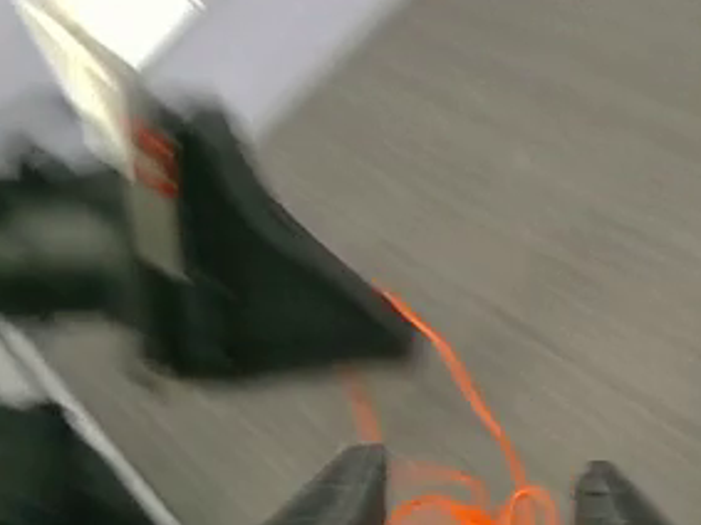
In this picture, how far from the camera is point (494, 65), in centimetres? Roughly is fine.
I'd estimate 73 centimetres.
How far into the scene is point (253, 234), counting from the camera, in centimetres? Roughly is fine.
Looks like 35 centimetres.
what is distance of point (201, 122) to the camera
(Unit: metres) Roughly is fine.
0.34 metres.
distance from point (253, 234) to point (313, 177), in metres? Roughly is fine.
Straight line: 0.41 metres.
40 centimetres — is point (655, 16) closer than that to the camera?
nope
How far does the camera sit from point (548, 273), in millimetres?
590 millimetres, roughly.
